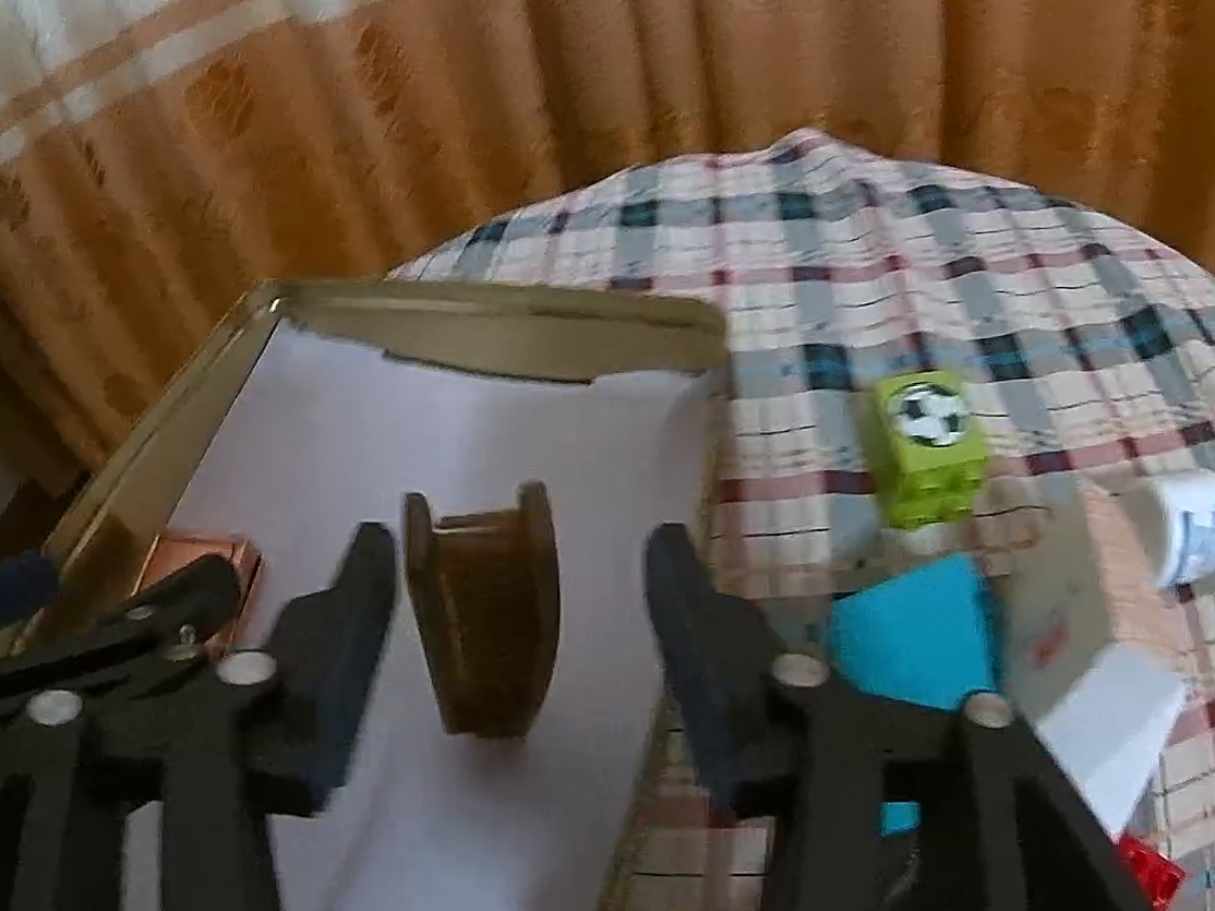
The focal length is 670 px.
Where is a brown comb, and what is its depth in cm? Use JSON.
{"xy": [482, 602], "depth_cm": 12.4}
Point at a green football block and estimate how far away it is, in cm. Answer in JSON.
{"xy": [925, 450], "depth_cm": 17.1}
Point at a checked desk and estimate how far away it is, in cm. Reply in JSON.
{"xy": [1055, 313], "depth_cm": 22.2}
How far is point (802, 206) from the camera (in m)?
0.309
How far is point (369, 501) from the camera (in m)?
0.230
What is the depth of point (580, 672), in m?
0.171
